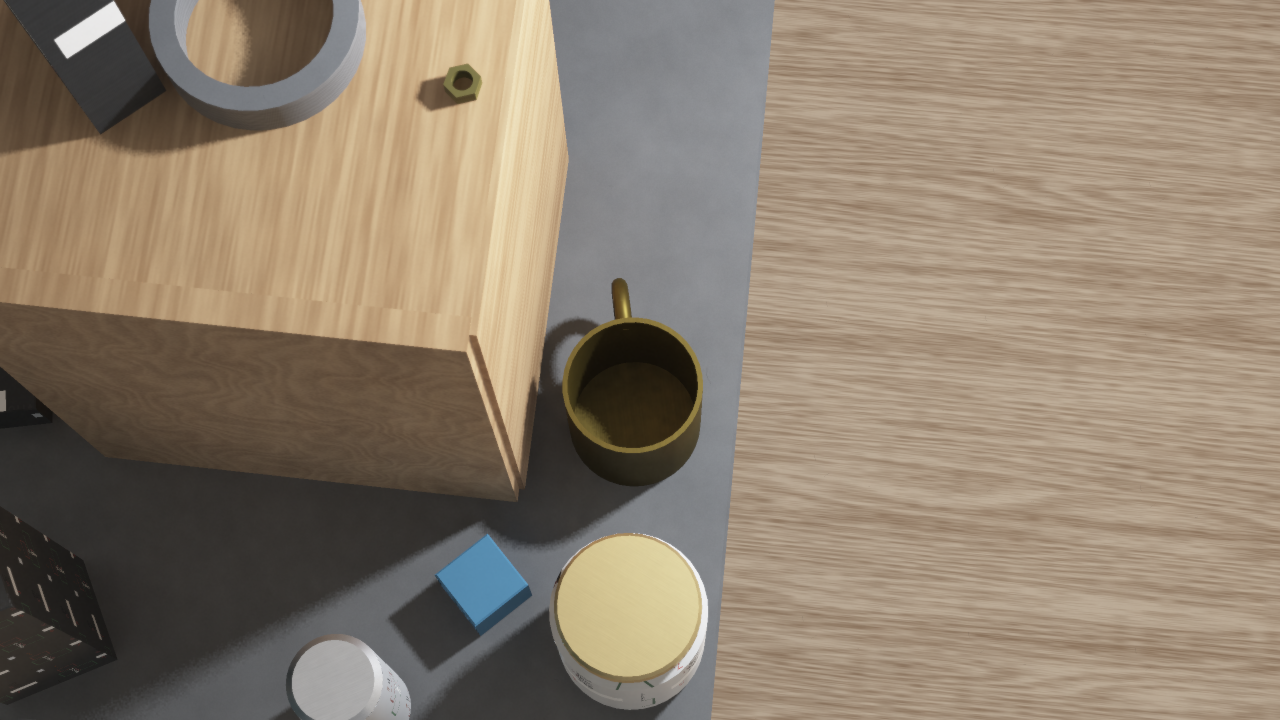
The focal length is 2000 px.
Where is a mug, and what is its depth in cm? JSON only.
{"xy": [633, 397], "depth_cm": 126.4}
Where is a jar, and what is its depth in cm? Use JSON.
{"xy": [629, 620], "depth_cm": 110.8}
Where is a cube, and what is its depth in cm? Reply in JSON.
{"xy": [484, 584], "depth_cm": 119.6}
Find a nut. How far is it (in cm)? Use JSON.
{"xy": [458, 74], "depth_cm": 96.4}
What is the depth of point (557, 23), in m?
1.341
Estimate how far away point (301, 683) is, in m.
1.087
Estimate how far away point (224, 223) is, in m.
0.949
